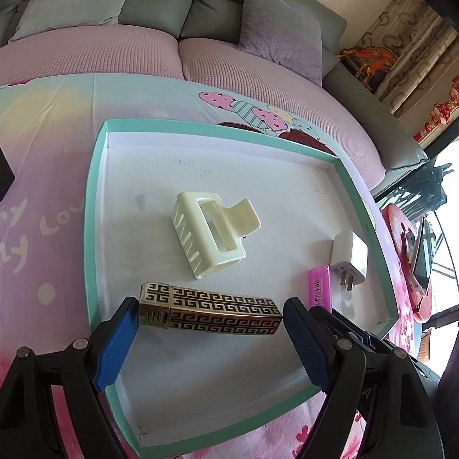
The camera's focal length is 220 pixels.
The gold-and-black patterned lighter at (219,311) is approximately 0.02 metres in width.
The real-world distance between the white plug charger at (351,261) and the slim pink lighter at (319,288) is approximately 0.05 metres.
